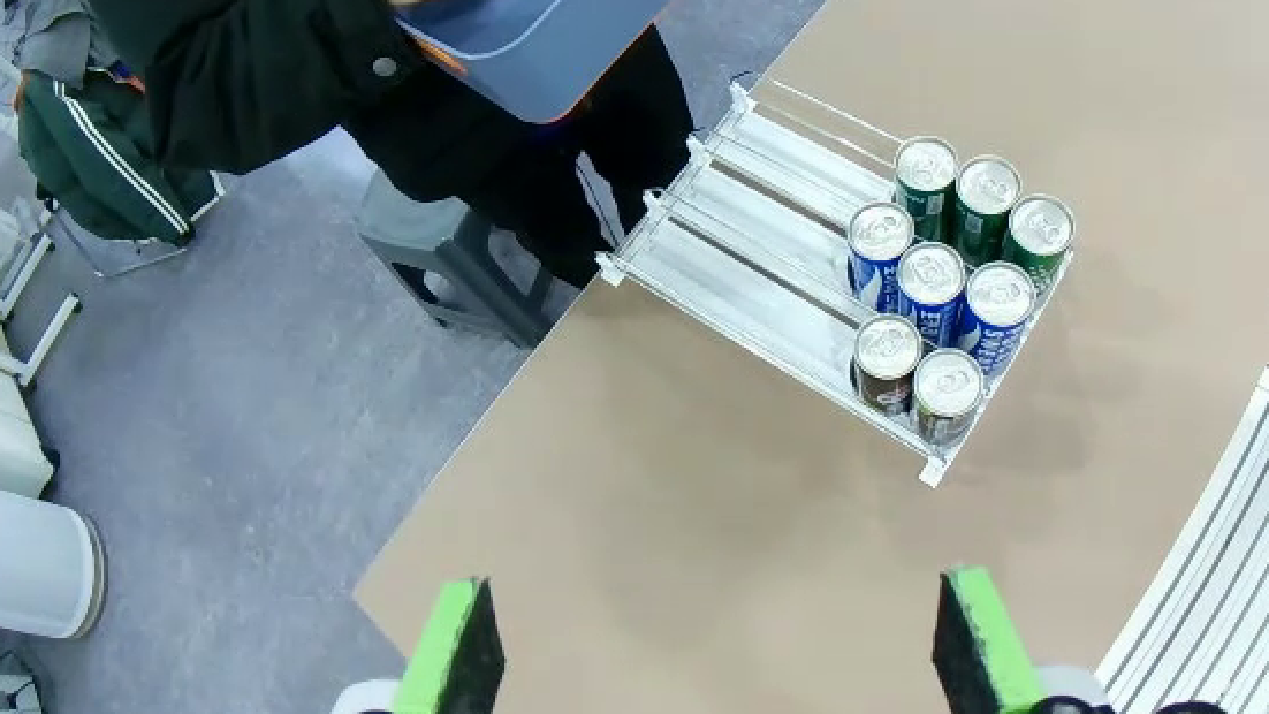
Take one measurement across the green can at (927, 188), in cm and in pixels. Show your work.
True size ≈ 4.6 cm
Edges: (897, 187), (955, 190)
Apparent size = sqrt((955 - 897)^2 + (190 - 187)^2) = 58 px
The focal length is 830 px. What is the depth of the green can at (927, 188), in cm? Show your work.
Distance from the camera = focal length * true size / apparent size = 830 * 4.6 / 58 = 65.8 cm
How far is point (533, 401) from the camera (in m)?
0.79
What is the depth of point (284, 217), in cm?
209.2
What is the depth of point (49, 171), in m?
1.58
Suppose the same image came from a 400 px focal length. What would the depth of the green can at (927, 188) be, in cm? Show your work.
Distance from the camera = focal length * true size / apparent size = 400 * 4.6 / 58 = 31.7 cm
